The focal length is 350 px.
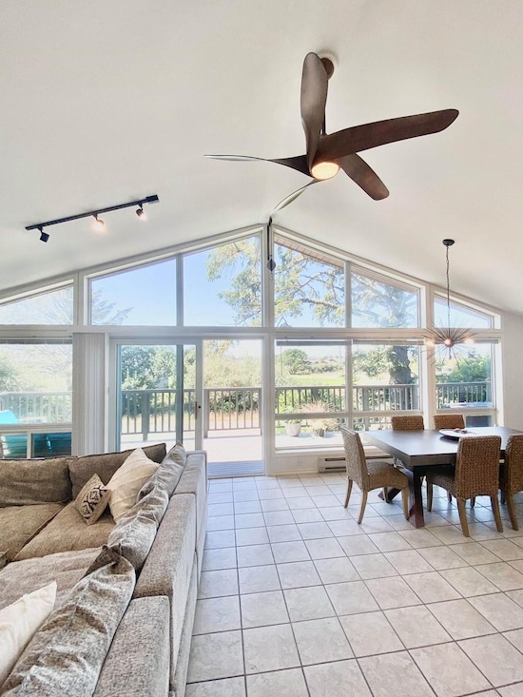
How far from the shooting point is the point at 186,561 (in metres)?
1.70

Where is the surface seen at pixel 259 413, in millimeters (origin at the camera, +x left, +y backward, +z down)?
(29, -5598, 1055)

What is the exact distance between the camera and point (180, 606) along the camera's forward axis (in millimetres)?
1447

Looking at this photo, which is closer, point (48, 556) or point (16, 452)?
point (48, 556)

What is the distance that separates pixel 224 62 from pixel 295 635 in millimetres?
3209

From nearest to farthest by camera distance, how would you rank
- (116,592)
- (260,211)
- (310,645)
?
1. (116,592)
2. (310,645)
3. (260,211)

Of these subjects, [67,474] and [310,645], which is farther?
[67,474]

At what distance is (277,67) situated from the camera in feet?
7.02

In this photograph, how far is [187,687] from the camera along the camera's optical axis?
1595 millimetres

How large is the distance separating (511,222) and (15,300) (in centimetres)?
554

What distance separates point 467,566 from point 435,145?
3.06 metres

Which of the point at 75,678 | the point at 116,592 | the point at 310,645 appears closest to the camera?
the point at 75,678

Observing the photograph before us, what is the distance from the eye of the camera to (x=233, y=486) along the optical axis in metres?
4.29

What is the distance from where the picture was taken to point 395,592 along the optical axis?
7.14 ft

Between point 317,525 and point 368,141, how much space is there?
9.91 ft

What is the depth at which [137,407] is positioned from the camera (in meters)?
4.71

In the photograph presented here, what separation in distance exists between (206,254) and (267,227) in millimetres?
928

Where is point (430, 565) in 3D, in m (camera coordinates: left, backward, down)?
(-1.24, -2.46, 1.59)

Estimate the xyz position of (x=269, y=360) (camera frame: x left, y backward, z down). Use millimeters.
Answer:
(-118, -4731, 177)

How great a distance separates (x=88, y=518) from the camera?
7.75ft

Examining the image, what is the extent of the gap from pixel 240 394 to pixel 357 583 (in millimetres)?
3583

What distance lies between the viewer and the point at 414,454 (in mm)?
2929
